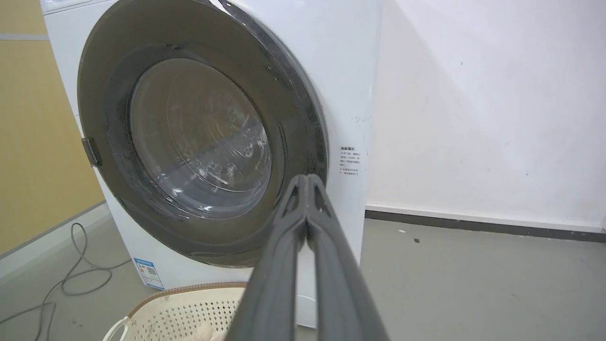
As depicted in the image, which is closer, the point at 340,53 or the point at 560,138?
the point at 340,53

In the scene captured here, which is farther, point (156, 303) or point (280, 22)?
point (156, 303)

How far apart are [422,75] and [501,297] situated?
715 mm

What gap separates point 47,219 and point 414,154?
1449 mm

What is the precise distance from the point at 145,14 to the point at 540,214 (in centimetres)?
129.0

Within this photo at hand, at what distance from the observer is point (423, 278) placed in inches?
28.47

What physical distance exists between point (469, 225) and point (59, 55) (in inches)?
51.89

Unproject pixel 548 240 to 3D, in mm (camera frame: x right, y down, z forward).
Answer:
(937, 272, 831)

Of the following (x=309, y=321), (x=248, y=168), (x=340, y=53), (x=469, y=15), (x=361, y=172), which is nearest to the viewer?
(x=340, y=53)

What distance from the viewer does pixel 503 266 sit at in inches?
29.30

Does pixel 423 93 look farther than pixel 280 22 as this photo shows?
Yes

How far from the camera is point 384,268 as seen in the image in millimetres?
766

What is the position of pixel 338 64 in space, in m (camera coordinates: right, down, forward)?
(0.049, -0.142, 0.312)

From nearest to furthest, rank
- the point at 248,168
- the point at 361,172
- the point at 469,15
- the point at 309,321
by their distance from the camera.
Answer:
the point at 361,172
the point at 248,168
the point at 309,321
the point at 469,15

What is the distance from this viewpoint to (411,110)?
803 millimetres

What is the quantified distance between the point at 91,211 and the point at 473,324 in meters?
1.501

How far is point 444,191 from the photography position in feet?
2.904

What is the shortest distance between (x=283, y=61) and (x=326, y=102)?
88mm

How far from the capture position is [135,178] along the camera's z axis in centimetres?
48.7

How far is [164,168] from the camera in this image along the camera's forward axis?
20.37 inches

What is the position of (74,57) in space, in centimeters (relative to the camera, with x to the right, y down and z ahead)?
(-43.7, -21.5, 42.3)

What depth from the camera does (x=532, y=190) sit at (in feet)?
2.644

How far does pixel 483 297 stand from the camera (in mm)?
651
